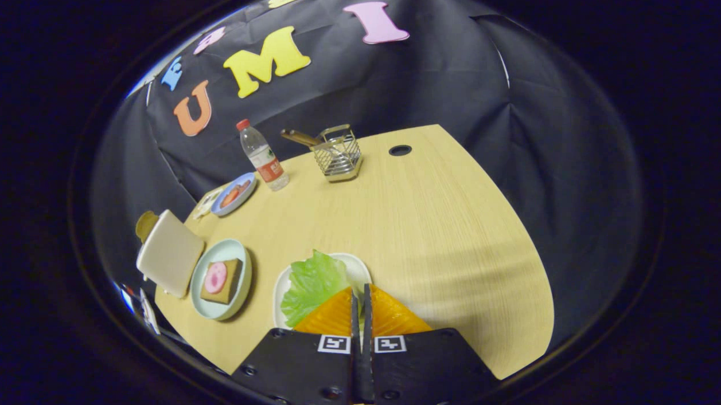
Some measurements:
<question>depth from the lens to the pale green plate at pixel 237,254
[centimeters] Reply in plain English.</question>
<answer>Close to 30.1 cm.</answer>
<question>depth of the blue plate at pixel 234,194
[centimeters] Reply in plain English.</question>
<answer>Close to 51.4 cm.</answer>
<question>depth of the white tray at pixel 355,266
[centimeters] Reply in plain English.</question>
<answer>Close to 22.4 cm.</answer>
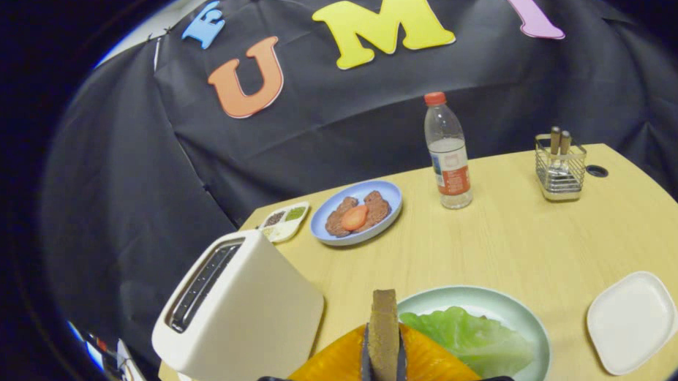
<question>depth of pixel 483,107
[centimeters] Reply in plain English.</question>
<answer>Close to 55.9 cm.</answer>
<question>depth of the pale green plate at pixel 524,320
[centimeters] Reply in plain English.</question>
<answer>Close to 14.8 cm.</answer>
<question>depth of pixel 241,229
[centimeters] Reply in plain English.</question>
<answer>Close to 75.4 cm.</answer>
